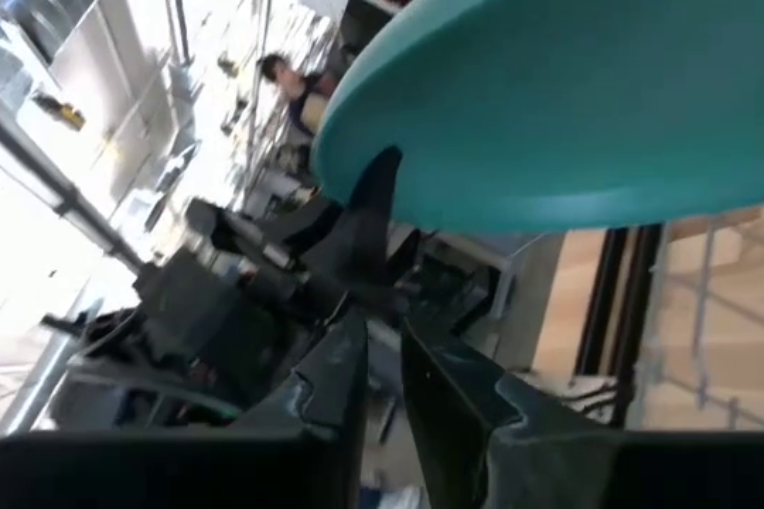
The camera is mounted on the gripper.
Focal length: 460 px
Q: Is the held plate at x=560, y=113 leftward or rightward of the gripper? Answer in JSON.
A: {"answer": "right"}
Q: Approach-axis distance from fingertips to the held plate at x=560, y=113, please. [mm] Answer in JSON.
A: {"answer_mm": 95}
